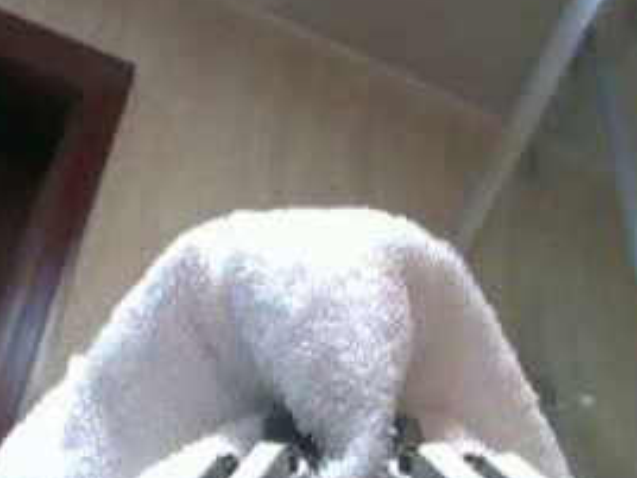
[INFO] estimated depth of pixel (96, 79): 117.0 cm
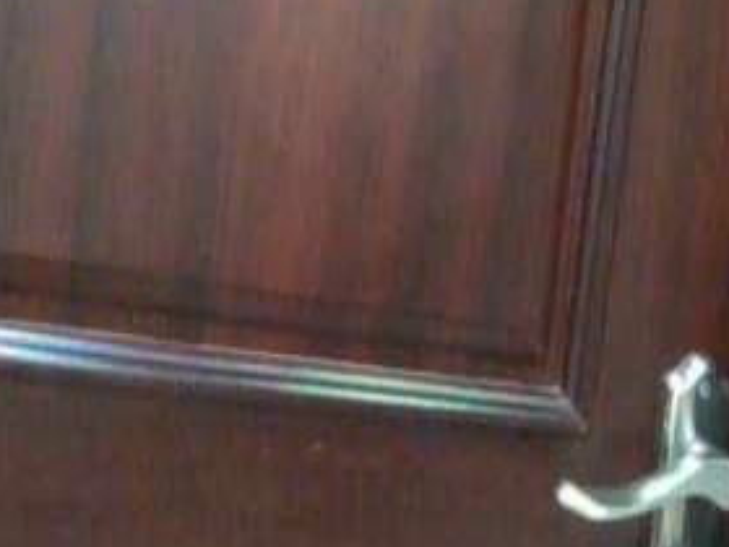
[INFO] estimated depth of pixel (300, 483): 48.3 cm
